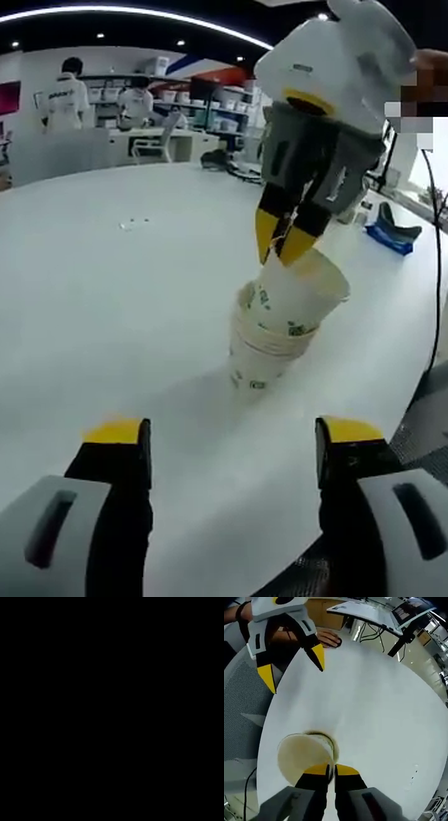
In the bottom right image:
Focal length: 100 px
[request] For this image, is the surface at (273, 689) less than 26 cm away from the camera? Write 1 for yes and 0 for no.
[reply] 1
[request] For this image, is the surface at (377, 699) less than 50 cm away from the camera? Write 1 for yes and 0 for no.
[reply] 1
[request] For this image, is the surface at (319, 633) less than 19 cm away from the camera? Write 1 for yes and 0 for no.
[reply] 0
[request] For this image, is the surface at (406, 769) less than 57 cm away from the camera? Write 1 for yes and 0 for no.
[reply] 1
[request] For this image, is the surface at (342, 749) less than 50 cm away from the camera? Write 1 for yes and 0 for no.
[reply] 1
